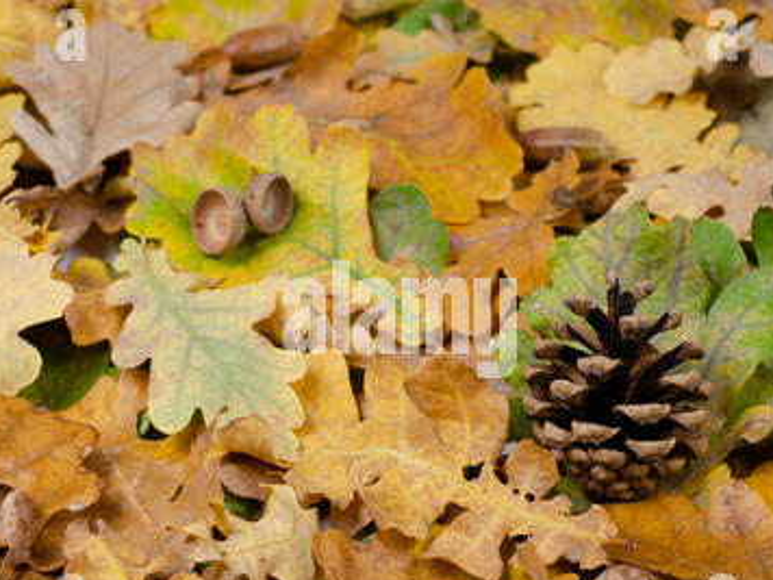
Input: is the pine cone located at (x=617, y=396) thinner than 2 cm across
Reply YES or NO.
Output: NO
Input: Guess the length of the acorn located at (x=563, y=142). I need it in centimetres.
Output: 2.6 cm
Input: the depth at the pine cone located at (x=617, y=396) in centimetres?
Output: 37.7 cm
